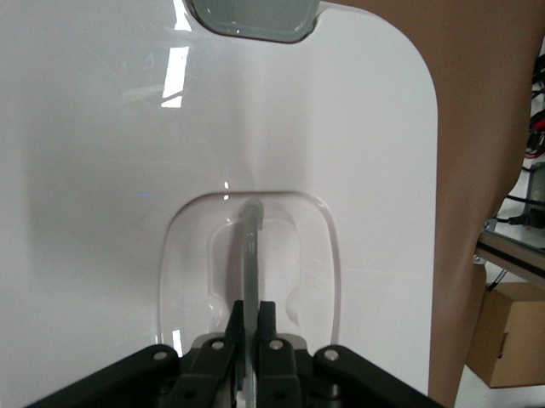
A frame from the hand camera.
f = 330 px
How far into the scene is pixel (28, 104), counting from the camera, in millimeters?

151 mm

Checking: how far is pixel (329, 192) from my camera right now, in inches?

7.1 in

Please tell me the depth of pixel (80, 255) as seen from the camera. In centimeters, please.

16.5 cm

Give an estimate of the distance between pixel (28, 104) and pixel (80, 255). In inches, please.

3.0 in

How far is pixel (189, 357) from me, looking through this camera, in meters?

0.118 m

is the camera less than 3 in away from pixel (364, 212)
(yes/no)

No

